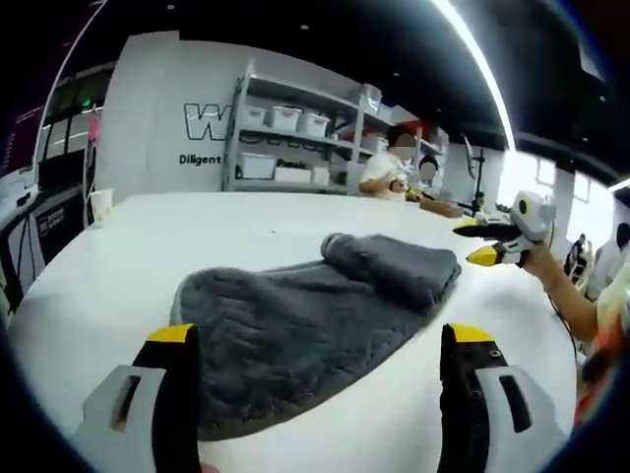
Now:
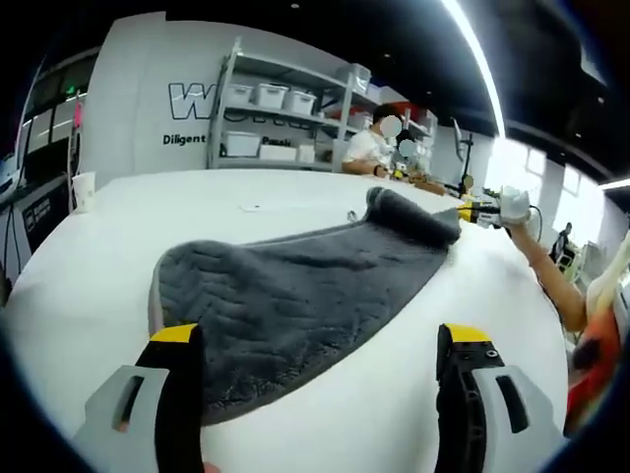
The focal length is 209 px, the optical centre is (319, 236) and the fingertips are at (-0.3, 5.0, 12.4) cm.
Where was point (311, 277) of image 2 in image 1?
[327, 304]
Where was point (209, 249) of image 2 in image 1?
[229, 276]
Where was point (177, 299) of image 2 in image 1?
[198, 322]
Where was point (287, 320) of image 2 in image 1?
[304, 345]
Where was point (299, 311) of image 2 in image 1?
[315, 337]
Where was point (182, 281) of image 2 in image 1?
[203, 306]
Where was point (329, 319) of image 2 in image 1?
[343, 344]
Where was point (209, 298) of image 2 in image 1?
[228, 322]
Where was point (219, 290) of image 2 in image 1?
[238, 315]
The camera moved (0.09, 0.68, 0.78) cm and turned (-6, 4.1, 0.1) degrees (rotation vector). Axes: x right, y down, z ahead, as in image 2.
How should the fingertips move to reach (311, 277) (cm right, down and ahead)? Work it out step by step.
Same point in image 1: (327, 304)
Lens distortion: small
With the camera's turn undone = (327, 304) rotated by (6, -4.1, -0.1) degrees = (312, 280)
Disparity in y = 280 − 277 = 3 px, too small to triangulate
Depth ≈ 20.1 cm
Right of the camera = (x − centre x) × depth ÷ focal length = (311 − 319) × 20.1 ÷ 209 = -0.8 cm
Down from the camera = (y − centre y) × depth ÷ focal length = (277 − 236) × 20.1 ÷ 209 = 3.9 cm
From the fingertips = (right, down, depth) − fingertips = (-0.8, 3.9, 20.1) − (-0.3, 5.0, 12.4) = (-0.5, -1.1, 7.7) cm
Between the fingers? no
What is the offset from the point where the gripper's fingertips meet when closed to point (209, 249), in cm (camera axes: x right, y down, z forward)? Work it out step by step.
Same point in image 1: (229, 276)
Lens distortion: small
With the camera's turn undone = (229, 276) rotated by (6, -4.1, -0.1) degrees = (212, 255)
Disparity in y = 255 − 249 = 6 px, too small to triangulate
Depth ≈ 18.2 cm
Right of the camera ≈ -10.6 cm
Down from the camera ≈ 1.3 cm
From the fingertips = (right, down, depth) − fingertips = (-10.6, 1.3, 18.2) − (-0.3, 5.0, 12.4) = (-10.3, -3.7, 5.8) cm
Between the fingers? no
